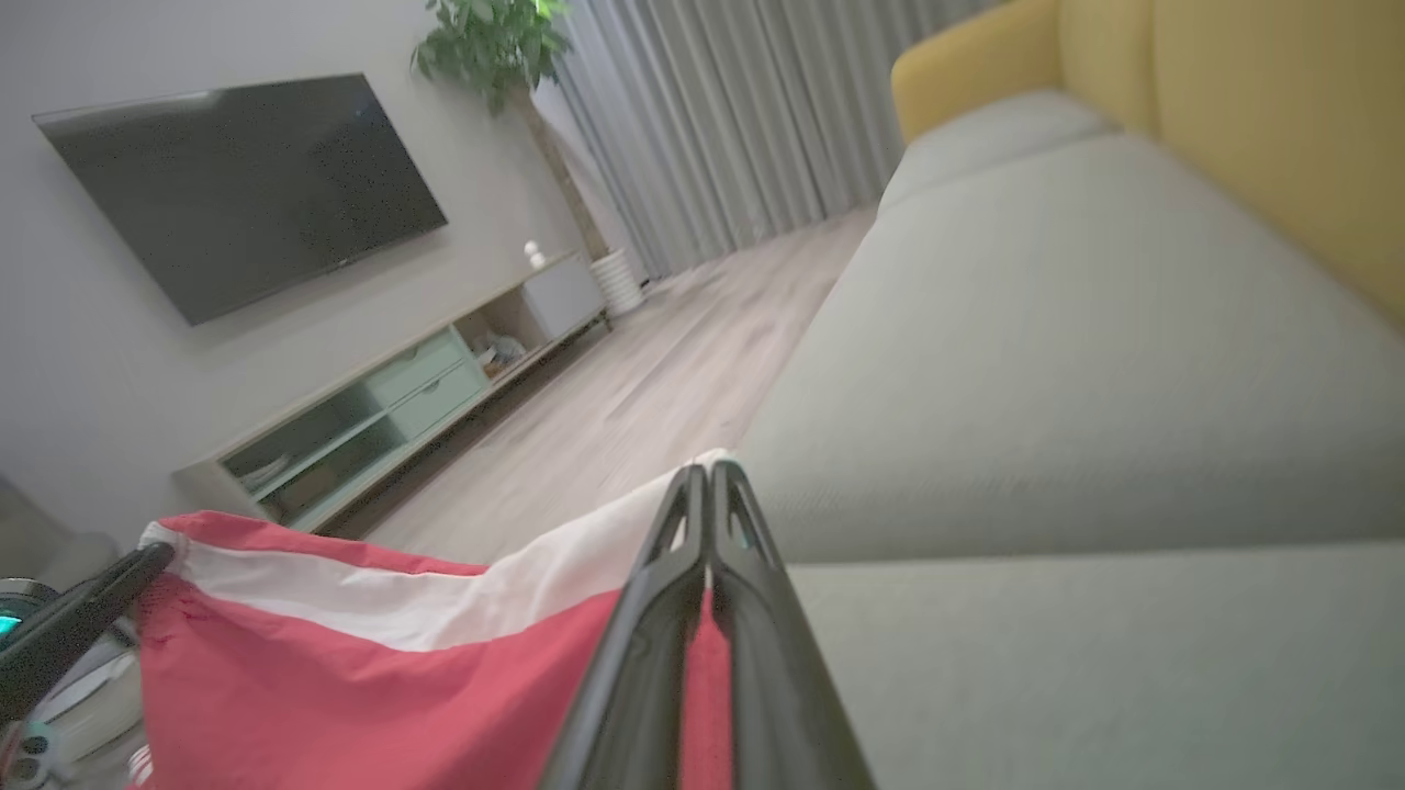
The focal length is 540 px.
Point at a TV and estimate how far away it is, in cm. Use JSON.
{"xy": [250, 182], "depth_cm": 195.8}
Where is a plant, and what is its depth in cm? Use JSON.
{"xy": [495, 42], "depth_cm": 274.2}
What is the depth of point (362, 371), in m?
1.962
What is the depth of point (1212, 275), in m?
0.480
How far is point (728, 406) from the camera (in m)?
1.598
